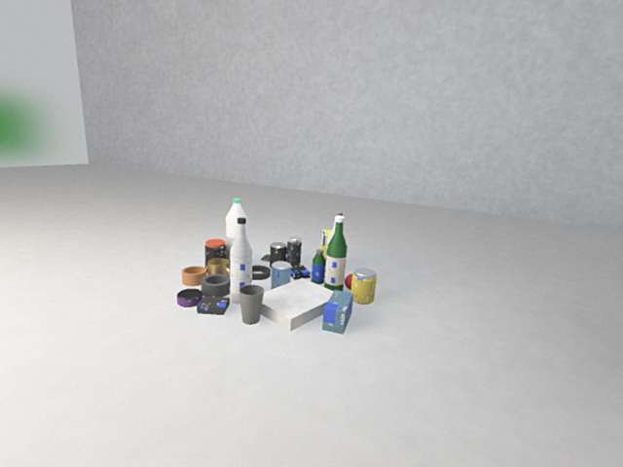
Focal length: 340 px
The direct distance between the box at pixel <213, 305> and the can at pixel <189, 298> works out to 0.10 m.
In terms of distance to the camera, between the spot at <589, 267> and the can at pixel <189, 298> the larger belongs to the spot at <589, 267>.
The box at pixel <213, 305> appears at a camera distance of 1.11 m.
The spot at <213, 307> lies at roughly 1.10 m from the camera.
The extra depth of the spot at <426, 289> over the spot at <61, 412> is 0.72 m.
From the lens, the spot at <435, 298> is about 1.34 m away.
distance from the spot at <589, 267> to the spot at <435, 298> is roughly 1.15 m
